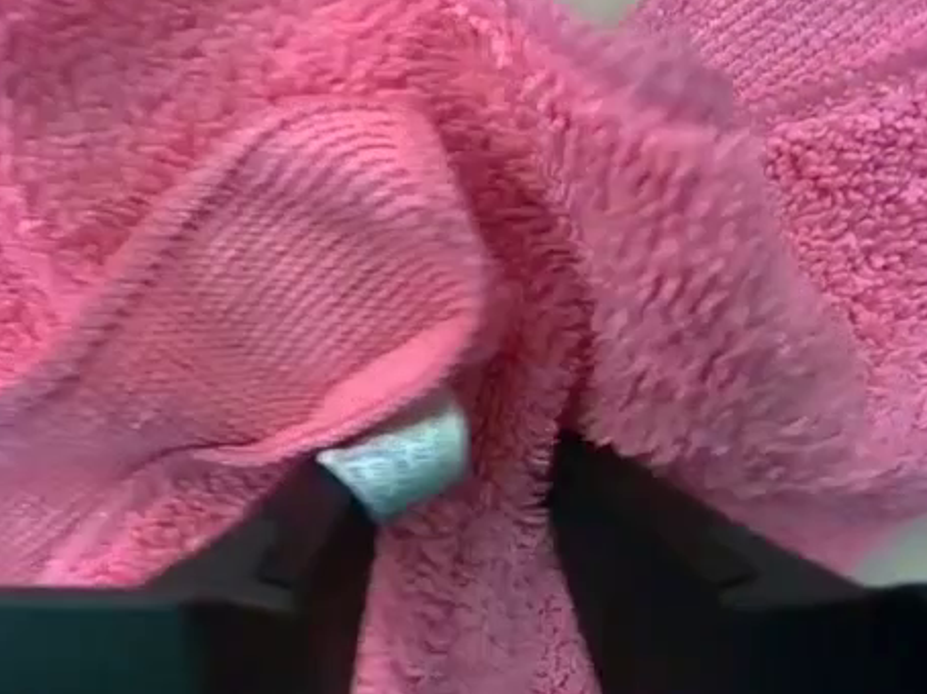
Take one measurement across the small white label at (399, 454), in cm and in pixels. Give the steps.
Actual size ≈ 1.2 cm
Edges: (386, 428), (423, 501)
Apparent size = √((423 − 386)² + (501 − 428)²) = 82 px
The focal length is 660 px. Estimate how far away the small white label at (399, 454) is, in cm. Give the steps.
Distance = focal length × actual size / apparent size = 660 × 1.2 / 82 = 9.7 cm
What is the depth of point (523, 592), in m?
0.114
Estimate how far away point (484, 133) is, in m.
0.094
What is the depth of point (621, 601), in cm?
7.8
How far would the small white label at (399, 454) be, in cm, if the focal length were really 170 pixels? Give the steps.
Distance = focal length × actual size / apparent size = 170 × 1.2 / 82 = 2.5 cm
